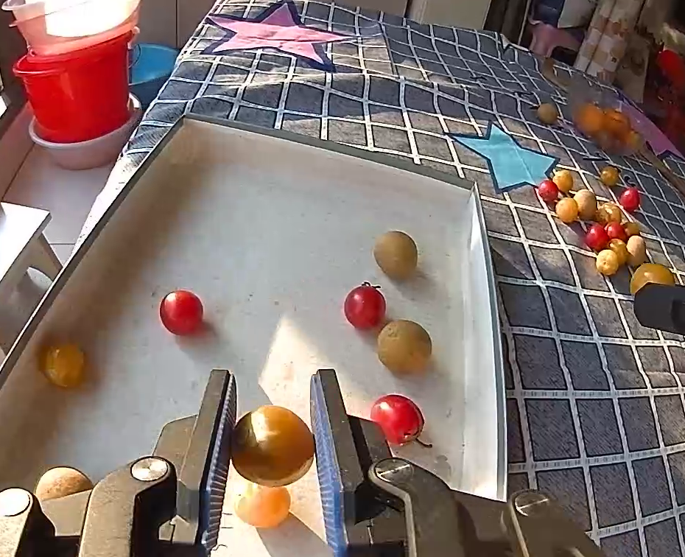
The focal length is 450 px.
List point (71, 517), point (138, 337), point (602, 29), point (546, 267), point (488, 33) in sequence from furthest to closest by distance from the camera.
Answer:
point (602, 29) → point (488, 33) → point (546, 267) → point (138, 337) → point (71, 517)

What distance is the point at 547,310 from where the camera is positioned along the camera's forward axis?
0.928 feet

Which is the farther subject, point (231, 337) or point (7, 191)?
point (7, 191)

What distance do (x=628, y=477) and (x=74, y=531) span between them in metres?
0.277

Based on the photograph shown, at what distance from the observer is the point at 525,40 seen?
1.609 m

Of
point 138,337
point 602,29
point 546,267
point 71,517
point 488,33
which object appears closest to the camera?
point 71,517

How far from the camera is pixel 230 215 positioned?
0.275 metres

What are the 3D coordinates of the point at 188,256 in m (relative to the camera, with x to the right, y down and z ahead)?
(-0.086, -0.013, 0.246)

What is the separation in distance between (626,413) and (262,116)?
36.2cm

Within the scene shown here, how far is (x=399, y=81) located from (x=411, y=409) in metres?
0.366

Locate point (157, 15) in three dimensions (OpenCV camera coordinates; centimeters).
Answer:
(-65.3, -97.7, 137.4)

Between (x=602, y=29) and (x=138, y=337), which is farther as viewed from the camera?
(x=602, y=29)

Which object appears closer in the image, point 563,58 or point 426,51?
point 426,51

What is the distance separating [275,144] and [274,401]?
0.176 meters

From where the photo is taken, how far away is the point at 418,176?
0.302 metres

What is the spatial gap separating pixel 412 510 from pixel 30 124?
1.366m

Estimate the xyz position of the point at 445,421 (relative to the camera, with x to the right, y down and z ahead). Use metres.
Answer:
(0.053, 0.070, 0.215)

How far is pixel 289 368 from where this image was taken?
214 millimetres

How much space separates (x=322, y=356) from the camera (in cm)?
22.2

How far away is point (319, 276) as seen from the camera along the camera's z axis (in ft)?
0.842

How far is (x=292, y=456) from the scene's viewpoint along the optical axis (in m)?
0.102

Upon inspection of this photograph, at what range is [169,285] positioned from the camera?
22.9 cm

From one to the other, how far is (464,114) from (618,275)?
23.4cm
